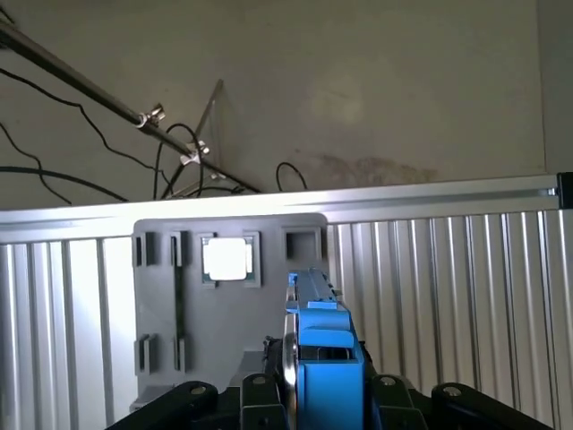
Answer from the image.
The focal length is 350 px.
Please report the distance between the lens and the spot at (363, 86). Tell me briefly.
Roughly 1.24 m from the viewpoint.
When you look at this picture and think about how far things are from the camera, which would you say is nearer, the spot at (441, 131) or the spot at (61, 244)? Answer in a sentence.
It looks like the spot at (61, 244) is nearer.
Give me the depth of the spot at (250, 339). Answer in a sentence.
The spot at (250, 339) sits about 0.37 m away.
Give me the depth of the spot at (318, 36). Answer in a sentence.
I'd estimate 1.26 m.
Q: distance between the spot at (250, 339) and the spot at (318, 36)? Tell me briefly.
Somewhere around 1.19 m.
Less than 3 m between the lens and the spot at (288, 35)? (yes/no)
Yes
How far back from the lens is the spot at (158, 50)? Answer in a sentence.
Its depth is about 1.26 m.
